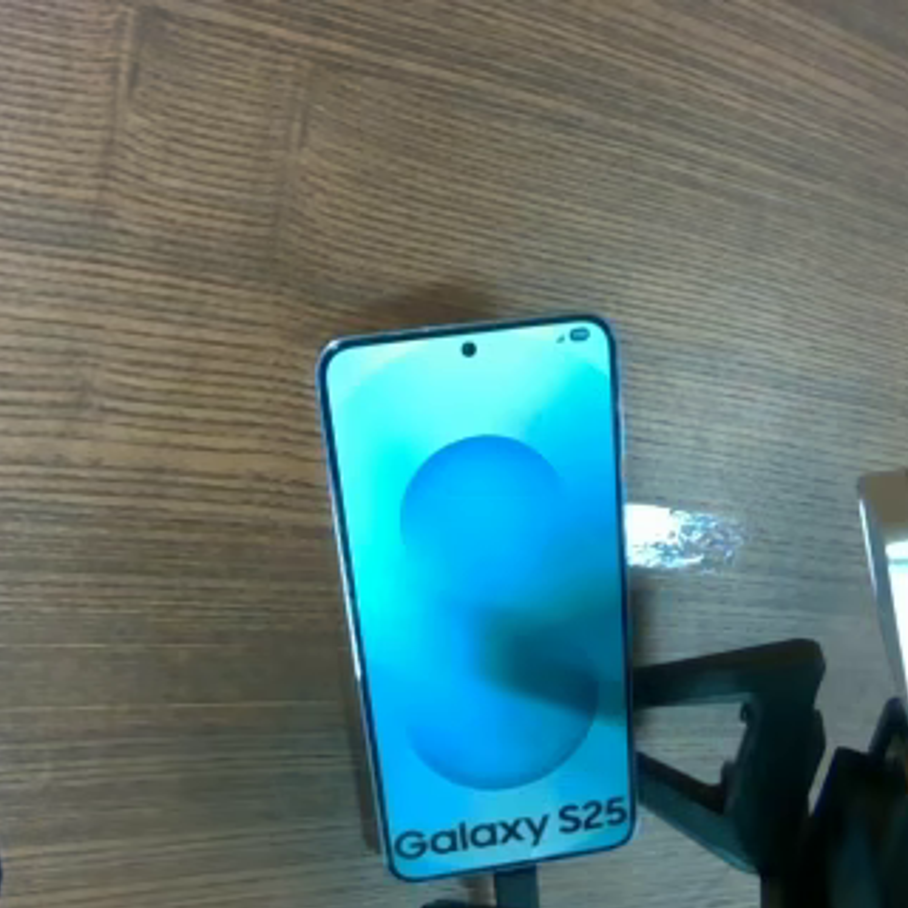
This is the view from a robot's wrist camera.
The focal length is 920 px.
Say the depth of the phone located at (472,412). In metres, please.
Answer: approximately 0.201 m
How big is the sideways gap from the hand to the phone, and which way? In metres, please.
Answer: right 0.005 m
Based on the wrist camera, what up or down move of the end effector aligns it with the phone? In metres, please.
Answer: up 0.003 m
